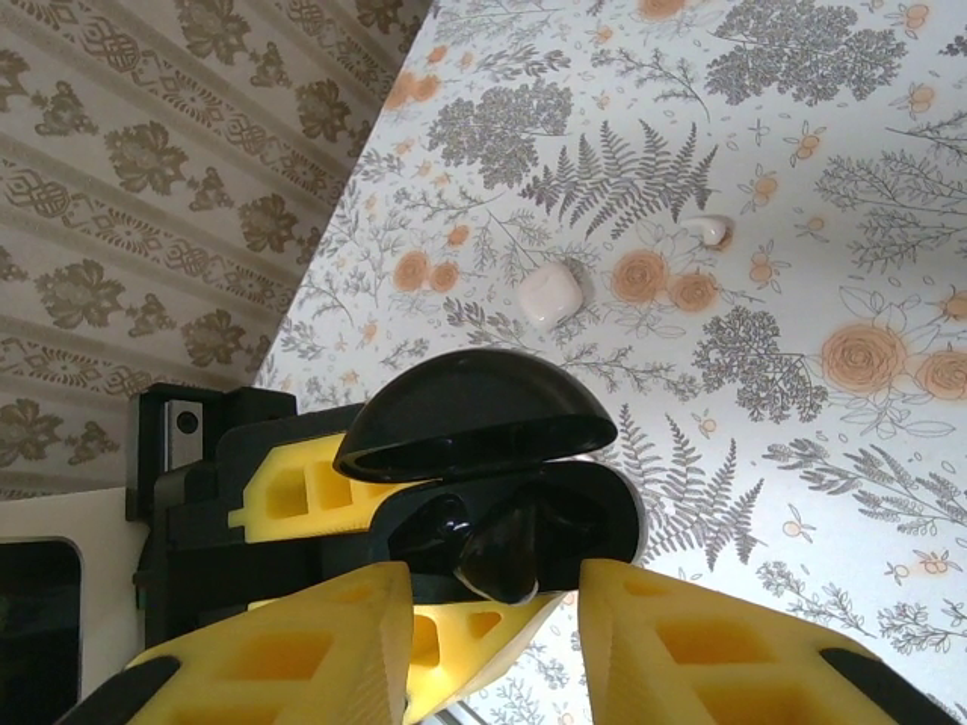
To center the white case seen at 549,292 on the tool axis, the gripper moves 4.6 centimeters right and 6.5 centimeters down.
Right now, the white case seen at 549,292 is 35.2 centimeters from the gripper tips.
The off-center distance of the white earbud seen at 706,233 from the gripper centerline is 14.8 centimeters right.
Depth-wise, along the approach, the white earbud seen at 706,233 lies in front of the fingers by 32.3 centimeters.
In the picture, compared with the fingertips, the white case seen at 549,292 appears higher.
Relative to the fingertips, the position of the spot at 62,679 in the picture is lower.
